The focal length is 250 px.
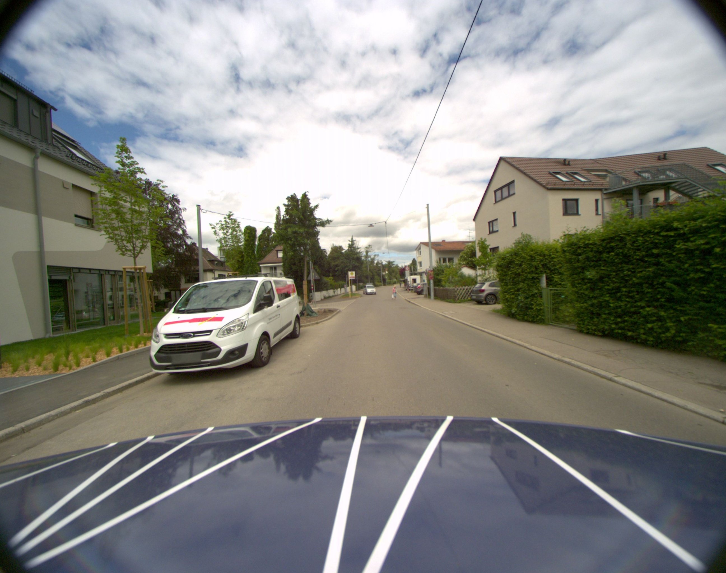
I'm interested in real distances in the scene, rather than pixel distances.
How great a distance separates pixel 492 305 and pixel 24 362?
58.9ft

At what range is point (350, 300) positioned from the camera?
30.0 meters

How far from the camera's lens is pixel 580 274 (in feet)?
21.1

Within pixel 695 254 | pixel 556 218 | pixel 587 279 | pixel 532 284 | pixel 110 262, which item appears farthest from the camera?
pixel 556 218

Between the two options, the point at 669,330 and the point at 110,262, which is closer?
the point at 669,330

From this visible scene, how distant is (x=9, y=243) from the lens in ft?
27.7

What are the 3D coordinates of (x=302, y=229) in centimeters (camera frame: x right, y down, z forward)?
(-315, -304, 1286)

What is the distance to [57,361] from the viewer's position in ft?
19.4

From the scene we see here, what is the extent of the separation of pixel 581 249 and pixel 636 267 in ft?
4.10

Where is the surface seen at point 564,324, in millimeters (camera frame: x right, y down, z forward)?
(6250, 1113, 7968)

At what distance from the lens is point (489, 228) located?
87.6ft

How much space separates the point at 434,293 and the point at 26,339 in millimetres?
23544

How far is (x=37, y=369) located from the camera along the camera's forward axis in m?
5.68

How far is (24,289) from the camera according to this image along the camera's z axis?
345 inches

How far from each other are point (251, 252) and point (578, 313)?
27.9 m

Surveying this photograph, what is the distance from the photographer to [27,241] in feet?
29.4

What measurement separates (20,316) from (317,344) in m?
10.3

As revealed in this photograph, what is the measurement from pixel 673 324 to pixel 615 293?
106cm

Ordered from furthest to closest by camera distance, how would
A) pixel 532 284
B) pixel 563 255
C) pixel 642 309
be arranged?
pixel 532 284 > pixel 563 255 > pixel 642 309

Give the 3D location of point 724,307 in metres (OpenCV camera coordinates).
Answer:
(5.52, 0.27, 3.91)

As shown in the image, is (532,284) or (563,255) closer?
(563,255)

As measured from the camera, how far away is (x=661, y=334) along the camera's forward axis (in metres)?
4.82
